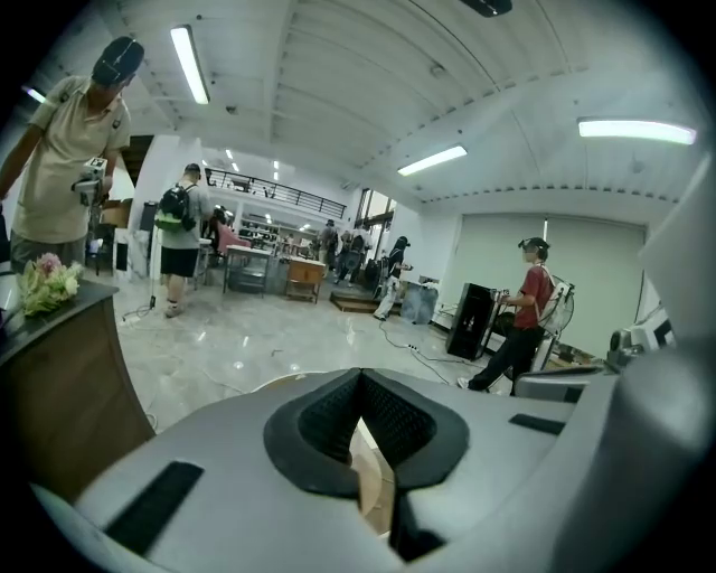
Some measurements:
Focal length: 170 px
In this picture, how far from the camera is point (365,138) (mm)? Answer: 2120
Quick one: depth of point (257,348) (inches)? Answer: 52.7
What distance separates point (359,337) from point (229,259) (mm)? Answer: 2535
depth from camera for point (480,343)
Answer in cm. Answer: 204.0
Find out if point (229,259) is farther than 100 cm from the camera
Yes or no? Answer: yes
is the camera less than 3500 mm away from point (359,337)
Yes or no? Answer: yes
